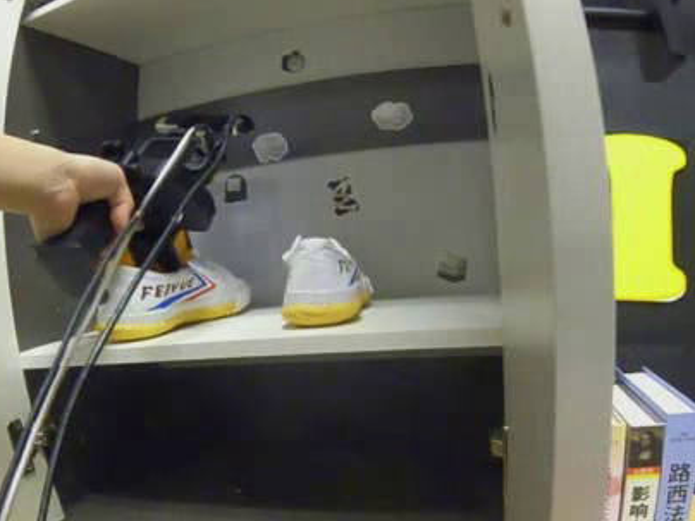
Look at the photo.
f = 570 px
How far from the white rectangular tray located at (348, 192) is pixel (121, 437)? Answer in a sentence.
I don't see the white rectangular tray anywhere in the frame.

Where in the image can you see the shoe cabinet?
(307, 337)

